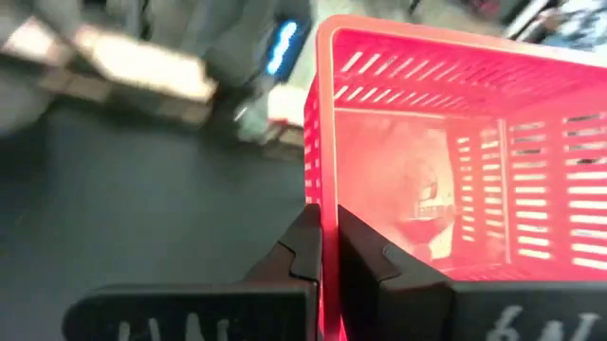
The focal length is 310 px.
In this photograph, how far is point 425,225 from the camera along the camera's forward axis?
0.202m

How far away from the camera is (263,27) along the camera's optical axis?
0.438 meters

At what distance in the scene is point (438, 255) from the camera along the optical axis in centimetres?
20.2

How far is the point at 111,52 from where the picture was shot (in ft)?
1.745

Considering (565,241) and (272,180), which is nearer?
(565,241)

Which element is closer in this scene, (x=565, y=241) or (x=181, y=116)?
(x=565, y=241)

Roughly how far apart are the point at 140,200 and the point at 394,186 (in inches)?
13.60

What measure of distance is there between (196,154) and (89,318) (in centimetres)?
47.4

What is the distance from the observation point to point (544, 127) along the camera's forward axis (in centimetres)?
20.1

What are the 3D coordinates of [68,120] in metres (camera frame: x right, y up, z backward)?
(-0.333, 0.071, -0.439)

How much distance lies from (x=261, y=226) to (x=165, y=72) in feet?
1.071

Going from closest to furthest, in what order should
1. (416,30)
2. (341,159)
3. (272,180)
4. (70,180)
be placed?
1. (416,30)
2. (341,159)
3. (70,180)
4. (272,180)

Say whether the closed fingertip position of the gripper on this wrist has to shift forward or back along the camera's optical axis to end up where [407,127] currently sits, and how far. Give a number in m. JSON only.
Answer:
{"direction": "forward", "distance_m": 0.099}

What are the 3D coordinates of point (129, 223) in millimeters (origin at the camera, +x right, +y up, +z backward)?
(-216, -66, -387)

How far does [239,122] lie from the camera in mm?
547

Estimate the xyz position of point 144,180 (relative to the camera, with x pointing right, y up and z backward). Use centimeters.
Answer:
(-21.7, -1.4, -42.8)

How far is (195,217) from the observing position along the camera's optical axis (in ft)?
1.390

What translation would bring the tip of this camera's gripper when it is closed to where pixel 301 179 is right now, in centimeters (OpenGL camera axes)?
(-1.0, 0.3, -42.3)

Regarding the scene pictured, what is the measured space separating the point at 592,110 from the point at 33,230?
1.675 feet

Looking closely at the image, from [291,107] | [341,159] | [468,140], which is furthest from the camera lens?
[291,107]

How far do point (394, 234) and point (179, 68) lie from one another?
0.516 meters

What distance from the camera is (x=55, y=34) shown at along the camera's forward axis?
42.1 cm

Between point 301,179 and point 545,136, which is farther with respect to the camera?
point 301,179

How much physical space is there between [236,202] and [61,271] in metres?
0.218

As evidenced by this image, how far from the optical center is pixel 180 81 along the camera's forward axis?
21.32 inches

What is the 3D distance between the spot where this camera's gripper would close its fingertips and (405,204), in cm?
10.7

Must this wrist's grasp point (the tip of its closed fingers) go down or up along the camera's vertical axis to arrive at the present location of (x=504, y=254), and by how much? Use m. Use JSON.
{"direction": "down", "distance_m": 0.040}
